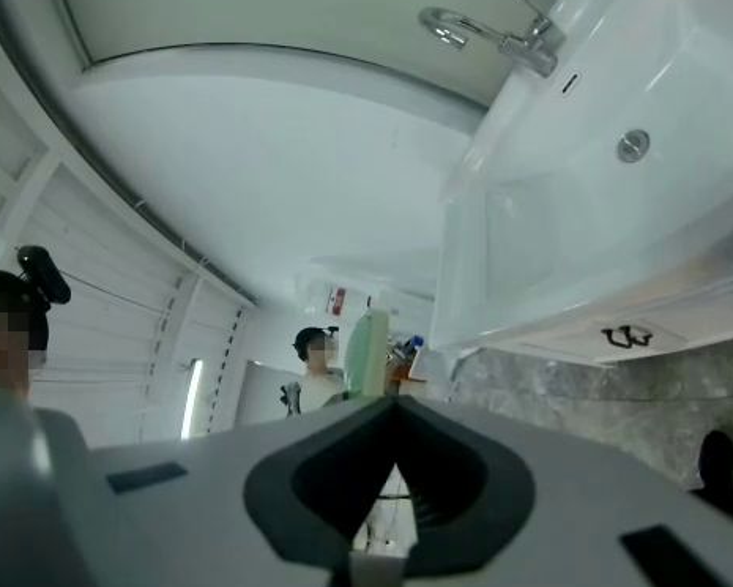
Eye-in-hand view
Input: Depth of point column 276, row 273 from the viewer? Reply in plain English.
Output: It's about 2231mm away.
Input: Please give distance of point column 276, row 273 from point column 601, row 243. Reply in plain English.
Output: Straight line: 2318mm.
Input: I need the actual distance from point column 320, row 302 to point column 301, row 235, not the on-screen one. Reply in plain English.
Output: Around 509mm.
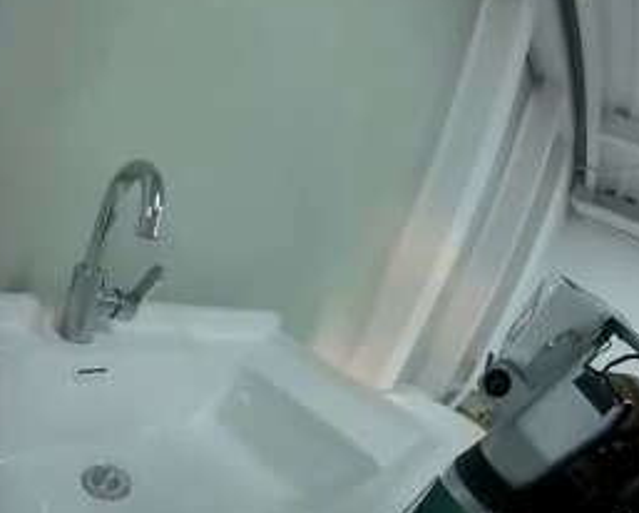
Input: Depth of point column 331, row 217 from the viewer? Reply in plain English.
Output: It's about 1162mm away.
Input: Please give distance of point column 525, row 439 from point column 167, row 407. Reply in plain English.
Output: Straight line: 520mm.
Input: I need the actual distance from point column 88, row 364 to point column 428, row 290, not the on-screen one. Reply in plain English.
Output: Around 1346mm.
